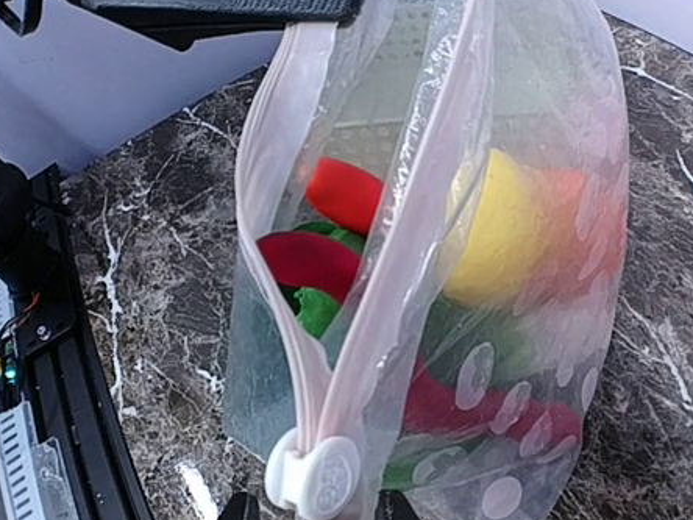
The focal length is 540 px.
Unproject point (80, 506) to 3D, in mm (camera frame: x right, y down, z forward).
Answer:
(-196, 187, 337)

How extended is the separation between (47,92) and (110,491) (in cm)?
49.3

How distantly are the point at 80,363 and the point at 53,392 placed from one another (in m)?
0.04

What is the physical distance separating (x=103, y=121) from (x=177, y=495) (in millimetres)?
514

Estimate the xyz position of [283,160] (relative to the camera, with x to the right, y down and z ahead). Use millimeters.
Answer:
(-17, -26, 139)

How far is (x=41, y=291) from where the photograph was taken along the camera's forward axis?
1.563 ft

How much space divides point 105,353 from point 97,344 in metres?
0.01

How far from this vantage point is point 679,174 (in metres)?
0.41

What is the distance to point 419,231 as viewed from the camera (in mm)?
97

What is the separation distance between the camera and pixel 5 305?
0.49 m

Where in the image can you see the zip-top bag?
[456,258]

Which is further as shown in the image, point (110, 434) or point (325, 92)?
point (110, 434)

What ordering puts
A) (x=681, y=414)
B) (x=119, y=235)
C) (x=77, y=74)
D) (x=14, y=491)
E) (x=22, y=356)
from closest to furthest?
(x=681, y=414)
(x=14, y=491)
(x=22, y=356)
(x=119, y=235)
(x=77, y=74)

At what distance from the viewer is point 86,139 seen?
2.127 ft

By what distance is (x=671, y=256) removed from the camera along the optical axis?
0.36 metres

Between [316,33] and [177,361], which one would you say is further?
[177,361]

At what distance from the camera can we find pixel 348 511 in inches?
3.64

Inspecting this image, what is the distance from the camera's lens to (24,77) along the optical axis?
0.55 metres
